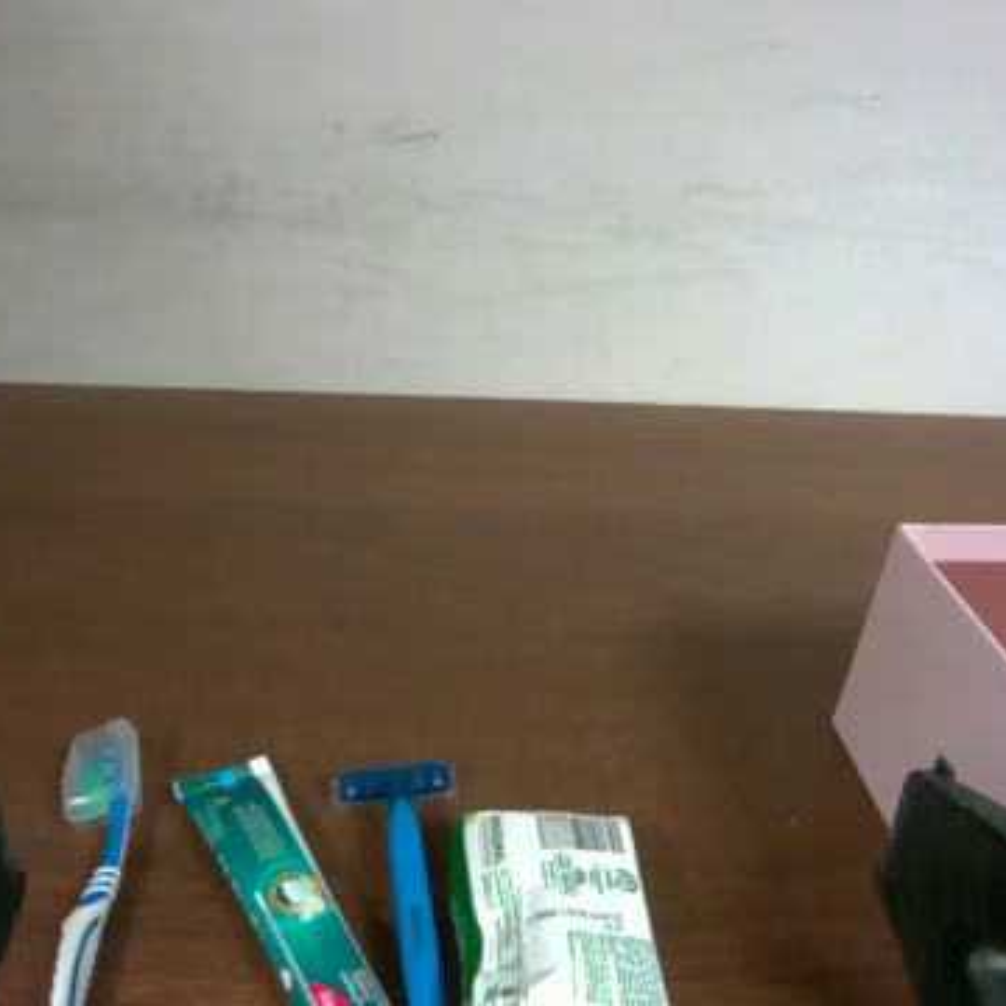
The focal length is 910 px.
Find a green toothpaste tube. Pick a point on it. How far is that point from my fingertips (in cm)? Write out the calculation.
Where the fingertips would meet: pixel (449, 826), depth ≈ 9.5 cm
Green toothpaste tube: pixel (236, 800), depth ≈ 30.2 cm
Forward = object depth - fingertip depth = 30.2 - 9.5 = 20.7 cm
Right of the fingertips ≈ -7.3 cm
Down from the fingertips ≈ 6.5 cm
Distance = sqrt(forward^2 + right^2 + down^2) = sqrt(20.7^2 + (-7.3)^2 + 6.5^2) = 22.9 cm
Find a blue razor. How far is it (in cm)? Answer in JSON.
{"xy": [395, 783], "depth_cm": 31.4}
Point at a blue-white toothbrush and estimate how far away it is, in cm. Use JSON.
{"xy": [104, 750], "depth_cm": 31.3}
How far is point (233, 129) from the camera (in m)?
0.535
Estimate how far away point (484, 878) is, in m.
0.260
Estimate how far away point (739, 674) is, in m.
0.384
